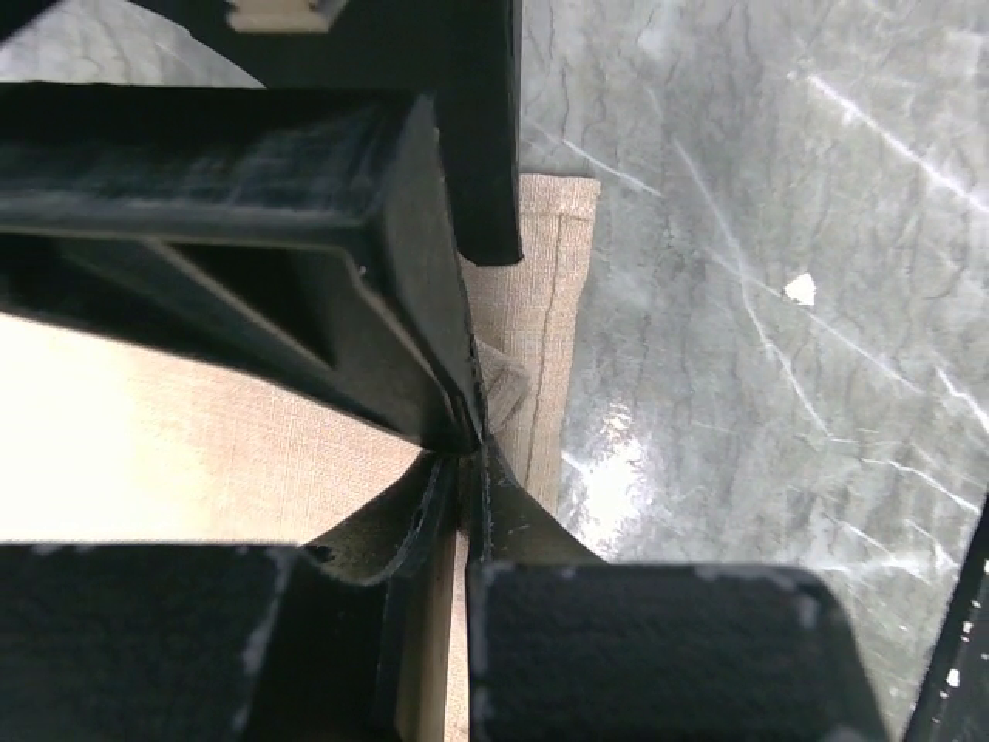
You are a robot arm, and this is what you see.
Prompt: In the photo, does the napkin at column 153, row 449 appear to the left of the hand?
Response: yes

